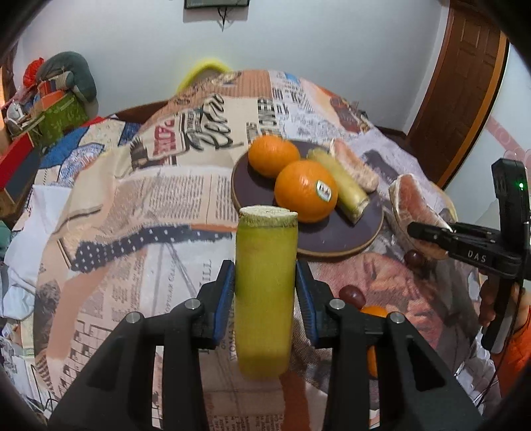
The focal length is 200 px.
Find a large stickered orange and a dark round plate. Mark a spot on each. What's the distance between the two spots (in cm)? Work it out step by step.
Large stickered orange: at (305, 187), depth ≈ 18.4 cm
Dark round plate: at (332, 237), depth ≈ 21.1 cm
Gap across the image ≈ 6.1 cm
Depth gap = 21.1 - 18.4 = 2.7 cm
Distance = √(gap across the image² + depth gap²) = √(6.1² + 2.7²) = 6.7 cm
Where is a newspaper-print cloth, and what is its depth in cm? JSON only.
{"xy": [146, 229], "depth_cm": 17.5}
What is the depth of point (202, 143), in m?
0.304
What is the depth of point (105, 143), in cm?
57.9
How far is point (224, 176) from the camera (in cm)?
24.4
